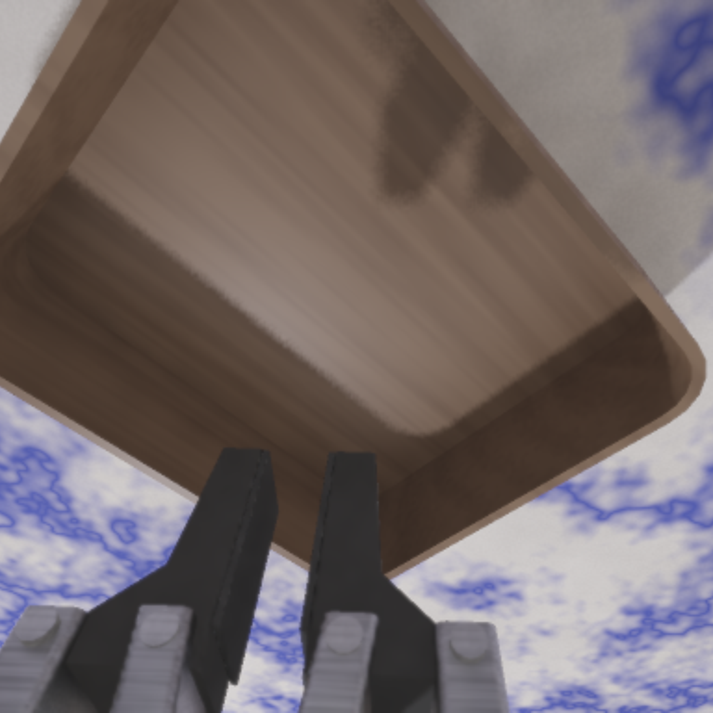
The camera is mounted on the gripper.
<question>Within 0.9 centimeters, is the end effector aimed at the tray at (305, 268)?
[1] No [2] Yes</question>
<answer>1</answer>
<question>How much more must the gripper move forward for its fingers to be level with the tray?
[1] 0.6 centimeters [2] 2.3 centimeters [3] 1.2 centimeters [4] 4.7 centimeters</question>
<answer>4</answer>
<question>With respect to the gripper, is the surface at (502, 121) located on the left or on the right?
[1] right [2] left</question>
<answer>1</answer>
